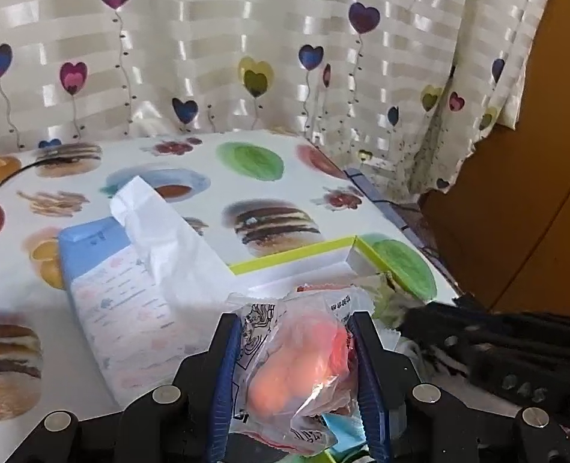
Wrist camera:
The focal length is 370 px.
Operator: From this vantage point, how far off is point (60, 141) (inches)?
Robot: 18.3 inches
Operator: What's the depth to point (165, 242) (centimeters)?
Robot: 22.4 centimeters
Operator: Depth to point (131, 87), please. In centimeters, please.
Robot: 52.5 centimeters
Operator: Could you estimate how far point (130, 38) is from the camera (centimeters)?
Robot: 47.4 centimeters
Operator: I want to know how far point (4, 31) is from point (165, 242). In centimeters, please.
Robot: 40.8 centimeters
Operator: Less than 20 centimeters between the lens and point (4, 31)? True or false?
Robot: False
